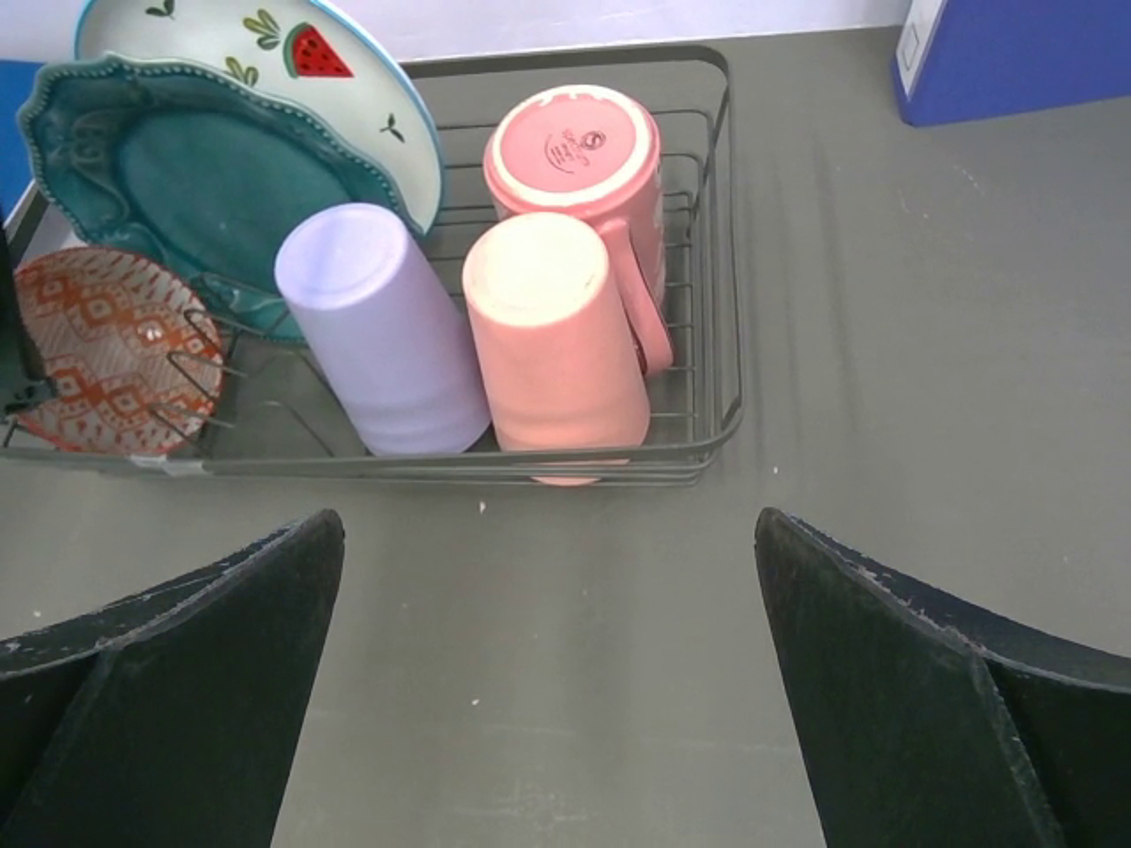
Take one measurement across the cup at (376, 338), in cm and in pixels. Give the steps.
True size ~ 6.8 cm
Edges: (323, 369), (449, 298)
Size in the image = sqrt((449 - 323)**2 + (369 - 298)**2) = 145 px
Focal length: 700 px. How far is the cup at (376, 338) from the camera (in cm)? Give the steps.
Depth = focal length * true size / size in the image = 700 * 6.8 / 145 = 32.8 cm
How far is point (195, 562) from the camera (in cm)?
41.2
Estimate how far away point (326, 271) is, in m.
0.293
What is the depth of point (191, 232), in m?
0.395
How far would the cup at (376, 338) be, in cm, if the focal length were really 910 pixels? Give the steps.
Depth = focal length * true size / size in the image = 910 * 6.8 / 145 = 42.7 cm
